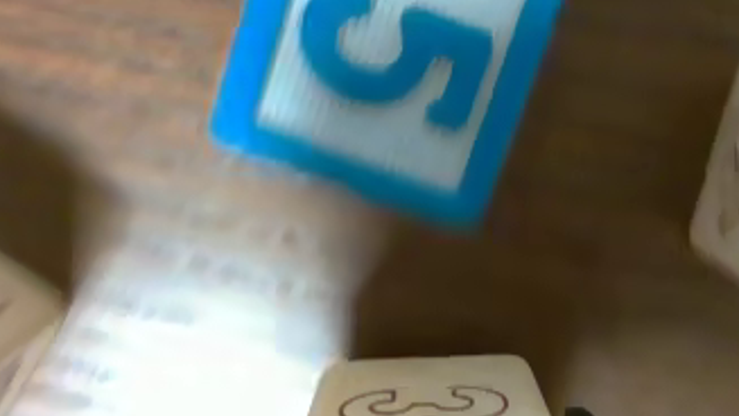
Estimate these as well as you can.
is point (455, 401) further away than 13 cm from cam no
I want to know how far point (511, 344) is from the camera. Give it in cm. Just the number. 11.1
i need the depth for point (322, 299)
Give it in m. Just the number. 0.112
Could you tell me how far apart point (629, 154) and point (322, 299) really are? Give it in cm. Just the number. 5.0
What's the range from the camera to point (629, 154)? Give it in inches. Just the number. 4.1
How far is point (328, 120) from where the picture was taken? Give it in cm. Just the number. 7.6
